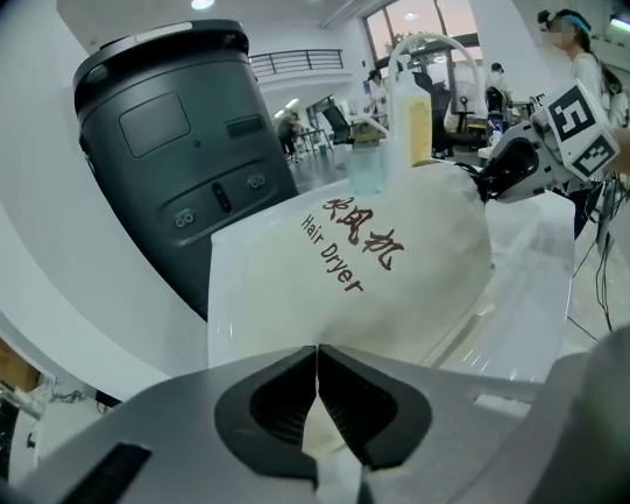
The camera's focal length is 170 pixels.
Pick the nearer of point (351,156) and point (366,127).
a) point (351,156)
b) point (366,127)
a) point (351,156)
Pick the nearer of point (390,108) and point (335,103).
a) point (335,103)
b) point (390,108)
b) point (390,108)
Pick the nearer of point (335,139) and point (255,211).
a) point (335,139)
b) point (255,211)
b) point (255,211)
Need depth of point (197,303) from the camera.
a) 274 millimetres
b) 875 millimetres
c) 490 millimetres
d) 153 millimetres
c) 490 millimetres
How far is point (335,103) from point (390,108)?
a) 1572 millimetres
b) 3006 millimetres
c) 822 millimetres
d) 5750 millimetres
d) 5750 millimetres
What's the 3D distance point (366,127) to point (335,139)?
a) 276 millimetres
b) 507 millimetres
b) 507 millimetres
Roughly how far is point (197,303) from point (255,211) in the actual scene?
a) 347 millimetres
b) 209 millimetres
c) 76 millimetres
d) 126 millimetres
a) 347 millimetres
